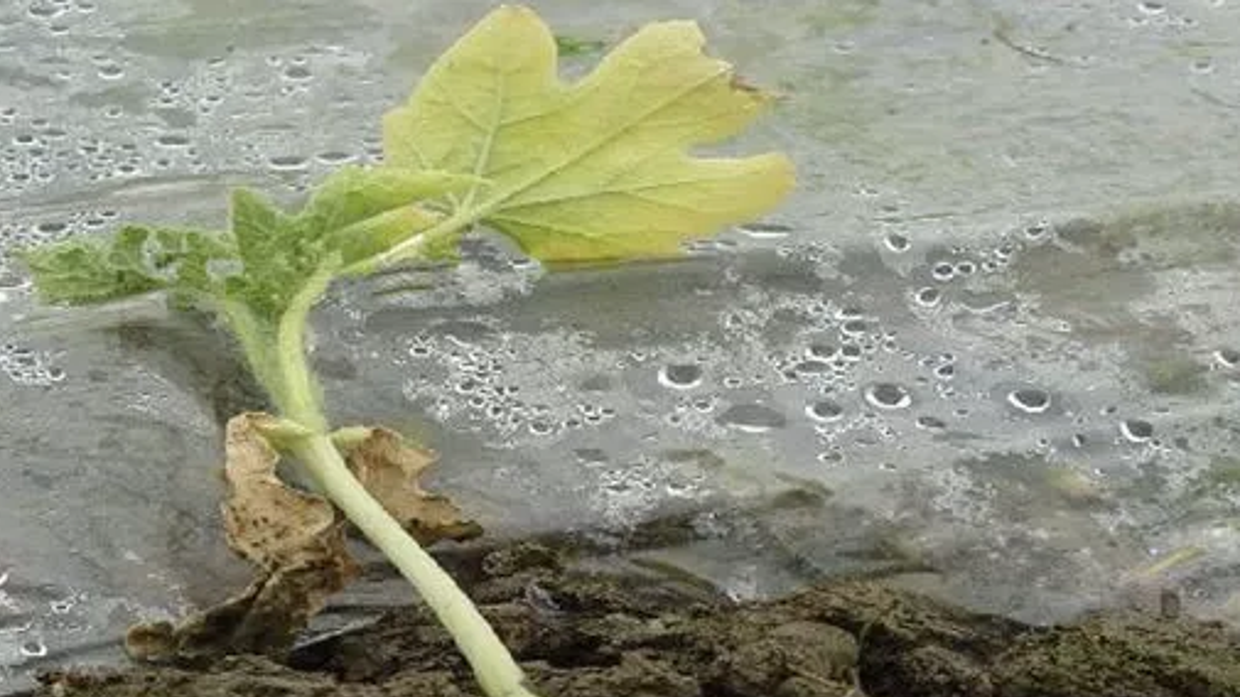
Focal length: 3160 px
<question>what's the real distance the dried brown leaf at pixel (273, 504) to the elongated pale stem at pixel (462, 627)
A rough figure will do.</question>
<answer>Close to 4 cm.</answer>
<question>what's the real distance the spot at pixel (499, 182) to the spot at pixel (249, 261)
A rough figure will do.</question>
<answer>Close to 4 cm.</answer>
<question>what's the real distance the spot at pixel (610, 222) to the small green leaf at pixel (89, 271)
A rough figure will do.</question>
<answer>Close to 7 cm.</answer>
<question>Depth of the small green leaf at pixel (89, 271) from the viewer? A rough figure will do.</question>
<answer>It's roughly 45 cm from the lens.</answer>
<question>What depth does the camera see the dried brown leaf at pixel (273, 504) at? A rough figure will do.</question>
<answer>It's 43 cm away.</answer>
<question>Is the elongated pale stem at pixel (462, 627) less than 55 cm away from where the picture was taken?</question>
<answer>yes</answer>
